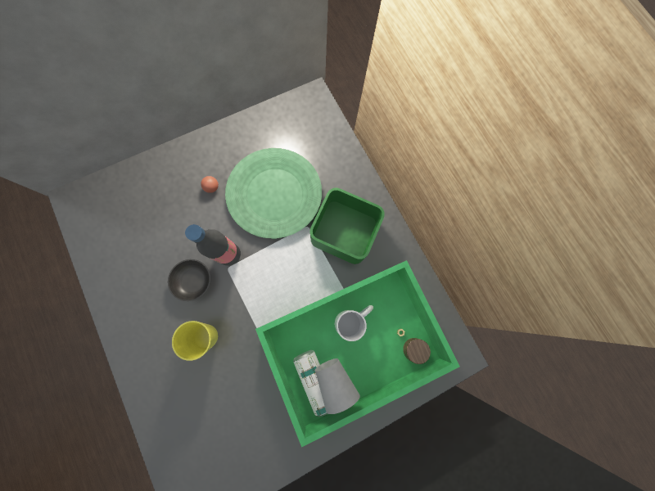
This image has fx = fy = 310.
Prompt: Please report the distance between the lens and the spot at pixel (375, 344). I need it in centimetres. Tell me briefly.
Response: Somewhere near 74.8 centimetres.

Prompt: How far is the cylinder at (417, 350) located from the cup at (193, 340), in centimetres? Tell me briefly.
Response: About 53.2 centimetres apart.

Prompt: How far does the camera sit from the bin at (346, 226), in centimetres? Answer in a sentence.
Response: The camera is 80.6 centimetres from the bin at (346, 226).

Prompt: Work out how far the cylinder at (417, 350) is from the camera's viewpoint. I need it in centimetres. Tell me briefly.
Response: Looks like 71.8 centimetres.

Prompt: Give the depth of the spot at pixel (319, 470) relative to the camera. I need it in centimetres. Tell me briefly.
Response: Approximately 101.5 centimetres.

